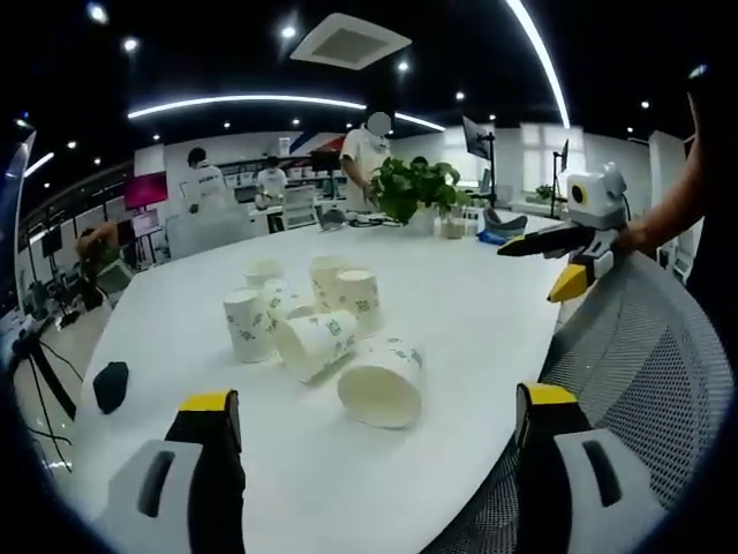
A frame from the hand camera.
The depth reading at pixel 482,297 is 42.2 centimetres.
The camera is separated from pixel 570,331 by 26.6 centimetres.
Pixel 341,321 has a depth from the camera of 27.4 centimetres.
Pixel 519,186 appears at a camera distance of 450.6 centimetres.
